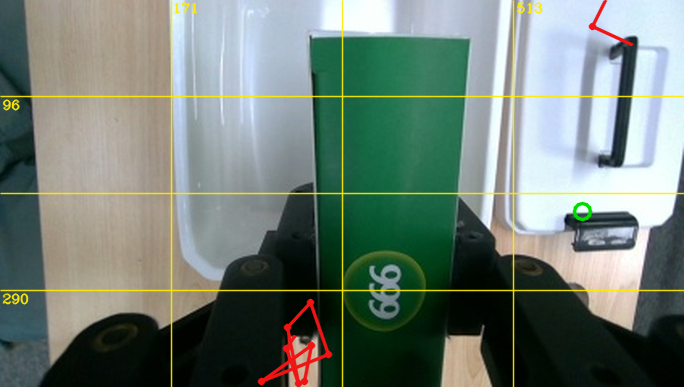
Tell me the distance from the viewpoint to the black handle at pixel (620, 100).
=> Around 0.283m.
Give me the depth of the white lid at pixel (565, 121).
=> Around 0.313m.
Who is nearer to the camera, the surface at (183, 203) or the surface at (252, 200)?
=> The surface at (183, 203).
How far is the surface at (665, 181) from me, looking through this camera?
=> Around 0.337m.
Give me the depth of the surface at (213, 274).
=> Around 0.194m.
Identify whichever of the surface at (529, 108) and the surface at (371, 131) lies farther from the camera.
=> The surface at (529, 108).
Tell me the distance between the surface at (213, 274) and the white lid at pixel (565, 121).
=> Around 0.316m.
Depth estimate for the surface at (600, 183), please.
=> Around 0.327m.
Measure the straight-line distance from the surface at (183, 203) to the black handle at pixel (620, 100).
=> Around 0.335m.
